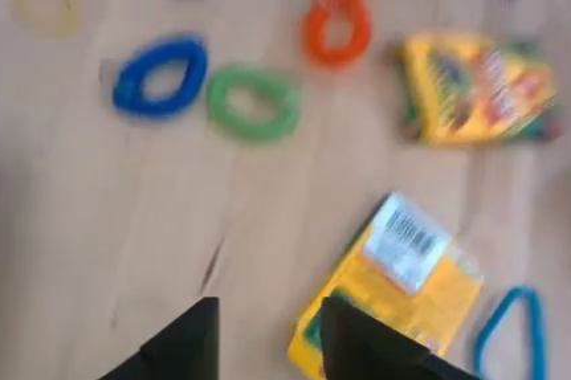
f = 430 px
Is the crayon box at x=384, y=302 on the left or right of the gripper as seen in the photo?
right
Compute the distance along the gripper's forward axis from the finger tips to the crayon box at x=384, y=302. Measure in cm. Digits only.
10.0
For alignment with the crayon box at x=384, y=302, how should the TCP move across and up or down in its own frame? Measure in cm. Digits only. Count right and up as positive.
6.9, -4.9
